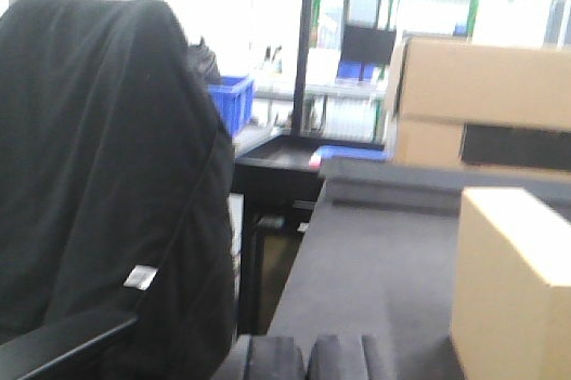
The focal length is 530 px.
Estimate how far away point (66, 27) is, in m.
0.934
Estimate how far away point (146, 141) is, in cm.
83.7
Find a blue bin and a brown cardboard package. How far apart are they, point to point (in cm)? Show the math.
Blue bin: at (233, 95), depth ~ 164.3 cm
Brown cardboard package: at (454, 87), depth ~ 92.7 cm
Gap across the image ~ 49.0 cm
Depth gap = 164.3 - 92.7 = 71.6 cm
Total distance = sqrt(gap across the image**2 + depth gap**2) = sqrt(49.0**2 + 71.6**2) = 86.8 cm
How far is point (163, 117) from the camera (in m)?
0.839
